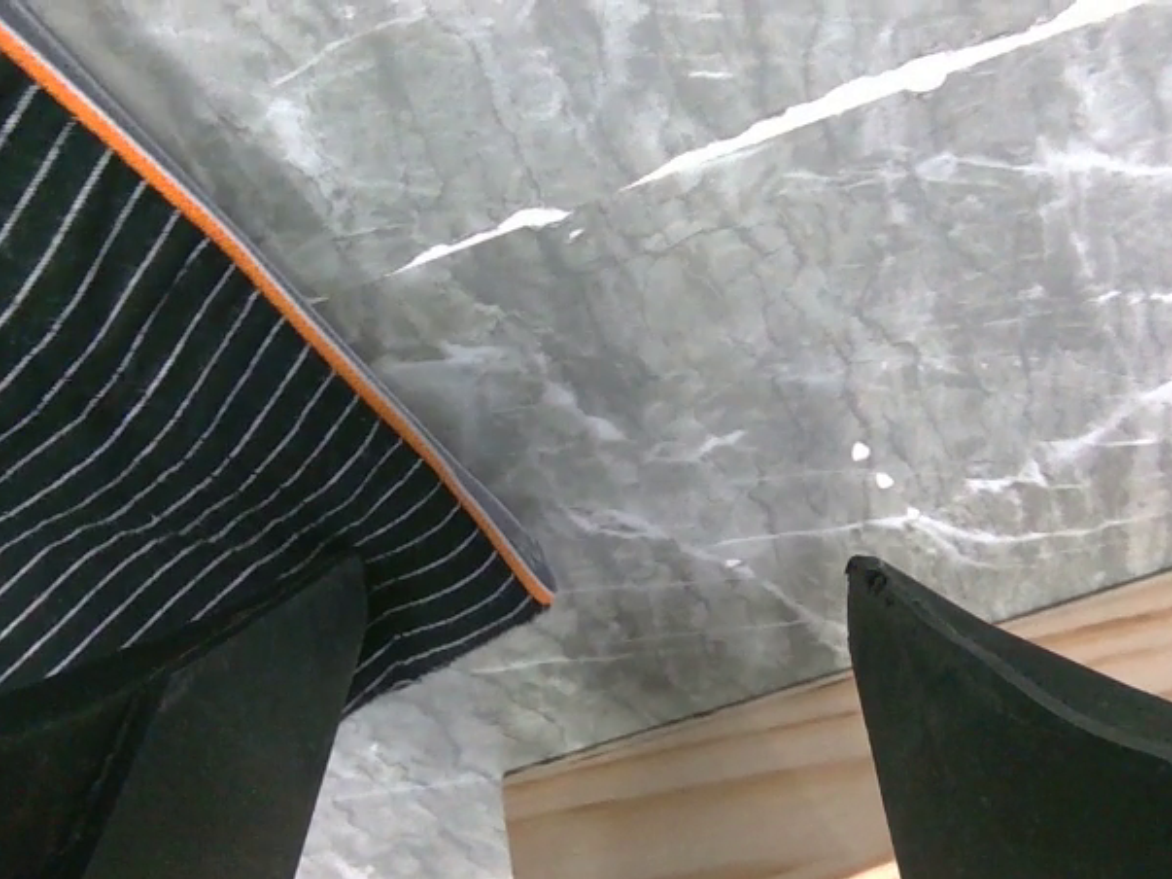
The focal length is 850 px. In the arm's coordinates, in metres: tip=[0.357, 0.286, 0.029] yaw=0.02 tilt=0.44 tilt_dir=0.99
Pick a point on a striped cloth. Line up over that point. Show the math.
Striped cloth: at (92, 456)
Going straight down, the gripper lands at: (577, 513)
Error right in the image ≈ -0.076 m
Error up in the image ≈ 0.028 m
Image right, in the arm's axes = (cos(yaw), sin(yaw)) = (cos(0.02), sin(0.02)) = (1.000, 0.020)
Image up, in the arm's axes = (-sin(yaw), cos(yaw)) = (-0.020, 1.000)
Move = error right × image right + error up × image up = -0.076 × (1.000, 0.020) + 0.028 × (-0.020, 1.000) = (-0.077, 0.026) m
Goal = tip + move = (0.357, 0.286) + (-0.077, 0.026) = (0.280, 0.312) m
Length of the move = √((-0.077)² + 0.026²) = 0.081 m
Lined up already (within 0.02 m)? 0.081 ≥ 0.02, so no
